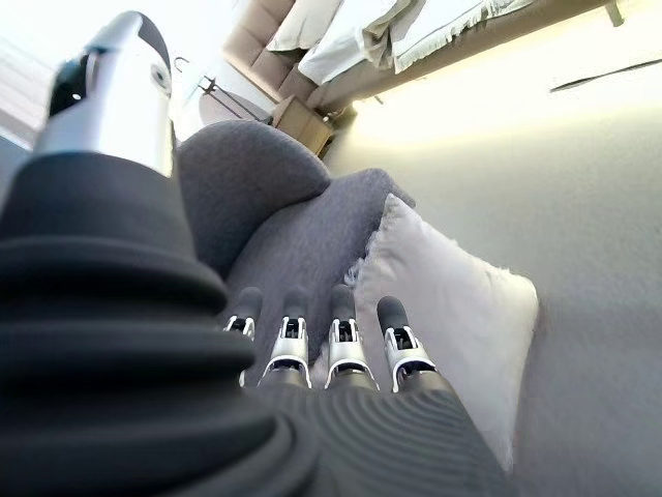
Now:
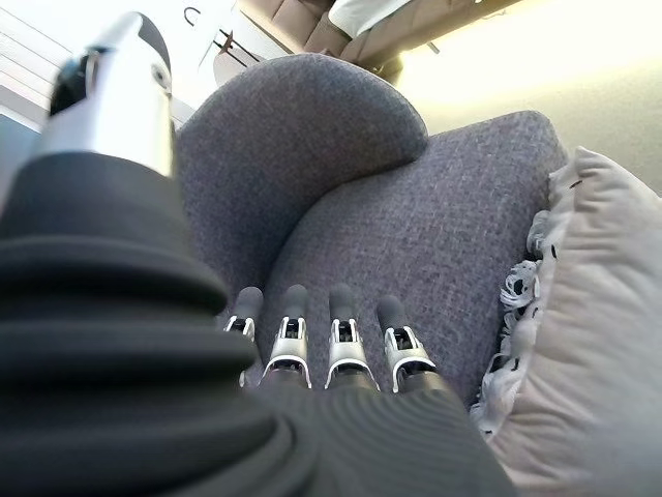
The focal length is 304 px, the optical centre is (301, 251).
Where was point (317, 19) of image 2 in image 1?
[289, 68]
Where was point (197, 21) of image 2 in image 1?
[185, 68]
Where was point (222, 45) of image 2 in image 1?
[206, 88]
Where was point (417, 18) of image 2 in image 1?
[361, 79]
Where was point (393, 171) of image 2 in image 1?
[308, 201]
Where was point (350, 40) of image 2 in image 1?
[315, 88]
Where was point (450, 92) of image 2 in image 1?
[385, 138]
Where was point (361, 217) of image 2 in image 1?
[284, 232]
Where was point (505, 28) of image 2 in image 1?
[420, 93]
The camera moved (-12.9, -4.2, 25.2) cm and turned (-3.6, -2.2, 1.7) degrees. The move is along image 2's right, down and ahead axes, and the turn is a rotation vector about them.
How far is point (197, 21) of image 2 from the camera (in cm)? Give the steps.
In image 1: (185, 68)
Lens distortion: small
Corrected for the turn = (185, 68) rotated by (3.6, 2.2, -1.7) degrees = (188, 47)
Shift in y = 47 - 21 = 26 px
Pixels from centre = 47 - 251 = -204 px
Depth = (focal length × move down - pixels from centre × move ahead) / shift = (304 × (-4.2) - (-204) × 25.2) / 26 = (-1276.8 - (-5140.8)) / 26 = 3864 / 26 = 148.6 cm
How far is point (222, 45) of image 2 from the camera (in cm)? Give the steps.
In image 1: (206, 88)
Lens distortion: small
Corrected for the turn = (206, 88) rotated by (3.6, 2.2, -1.7) degrees = (210, 67)
Shift in y = 67 - 45 = 22 px
Pixels from centre = 67 - 251 = -184 px
Depth = (focal length × move down - pixels from centre × move ahead) / shift = (304 × (-4.2) - (-184) × 25.2) / 22 = (-1276.8 - (-4636.8)) / 22 = 3360 / 22 = 152.7 cm
